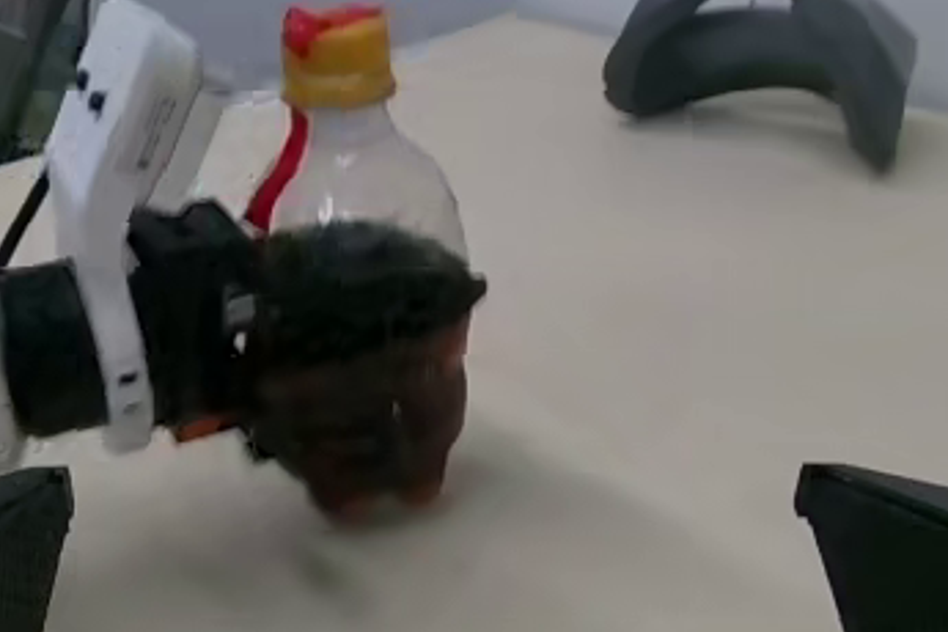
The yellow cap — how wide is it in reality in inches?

1.1 inches

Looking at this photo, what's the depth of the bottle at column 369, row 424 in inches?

12.7 inches

